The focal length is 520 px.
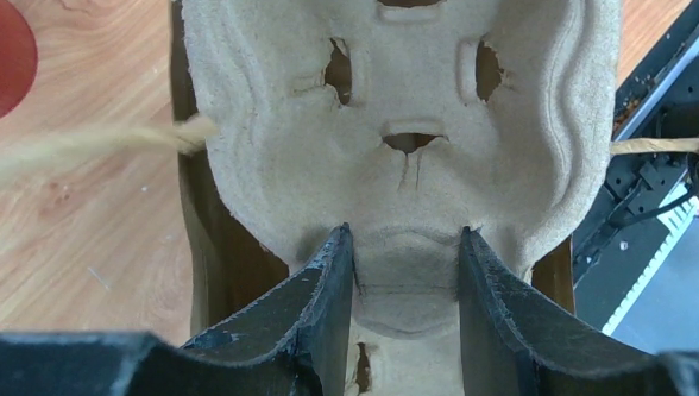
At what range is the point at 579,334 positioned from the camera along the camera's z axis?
74 mm

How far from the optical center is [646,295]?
499 millimetres

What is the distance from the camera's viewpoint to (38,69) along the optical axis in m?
0.388

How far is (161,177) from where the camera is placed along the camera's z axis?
0.405 m

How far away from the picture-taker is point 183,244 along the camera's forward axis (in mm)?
409

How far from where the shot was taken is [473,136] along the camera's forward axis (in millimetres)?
148

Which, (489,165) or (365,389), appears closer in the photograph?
(489,165)

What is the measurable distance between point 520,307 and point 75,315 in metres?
0.384

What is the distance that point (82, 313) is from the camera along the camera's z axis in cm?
39.5

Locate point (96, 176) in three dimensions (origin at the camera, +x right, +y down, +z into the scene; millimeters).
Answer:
(-182, -16, 396)

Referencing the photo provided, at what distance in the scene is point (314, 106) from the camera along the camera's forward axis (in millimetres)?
150

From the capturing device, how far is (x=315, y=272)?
10.8cm

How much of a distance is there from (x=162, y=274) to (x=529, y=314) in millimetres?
365

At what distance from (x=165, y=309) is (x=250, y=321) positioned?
34.9cm

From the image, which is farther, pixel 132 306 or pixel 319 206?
pixel 132 306

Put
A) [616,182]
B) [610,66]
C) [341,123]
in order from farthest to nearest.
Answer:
[616,182]
[341,123]
[610,66]

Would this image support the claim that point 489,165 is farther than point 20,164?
No

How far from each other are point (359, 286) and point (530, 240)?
0.049 meters

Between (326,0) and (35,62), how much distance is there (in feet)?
1.075

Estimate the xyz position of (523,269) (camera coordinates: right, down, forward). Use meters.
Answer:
(0.047, 0.019, 0.134)

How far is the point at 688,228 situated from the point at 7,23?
620mm

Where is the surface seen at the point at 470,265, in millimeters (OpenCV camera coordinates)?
(29, 16, 122)

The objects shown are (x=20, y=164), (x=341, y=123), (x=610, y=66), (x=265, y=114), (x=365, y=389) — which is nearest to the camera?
(x=610, y=66)
